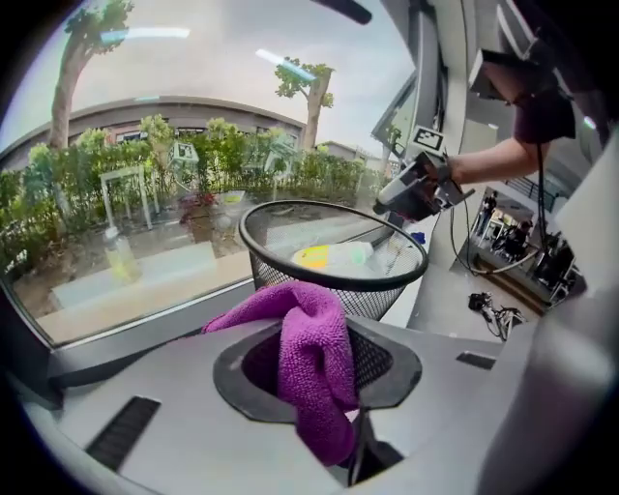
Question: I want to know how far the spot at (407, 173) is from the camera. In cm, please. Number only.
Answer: 20.2

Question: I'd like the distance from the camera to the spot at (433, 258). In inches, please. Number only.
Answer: 58.0

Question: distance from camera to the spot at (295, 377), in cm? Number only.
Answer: 7.0

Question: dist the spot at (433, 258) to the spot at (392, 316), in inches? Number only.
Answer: 65.2

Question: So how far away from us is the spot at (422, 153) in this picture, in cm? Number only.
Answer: 18.2

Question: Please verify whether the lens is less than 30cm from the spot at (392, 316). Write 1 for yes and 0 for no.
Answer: 0

